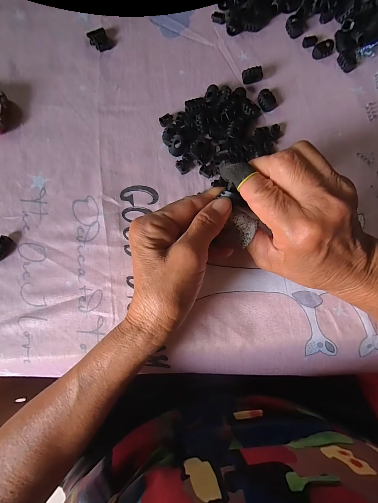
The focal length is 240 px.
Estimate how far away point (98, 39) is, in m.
0.275
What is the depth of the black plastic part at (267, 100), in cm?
26.5
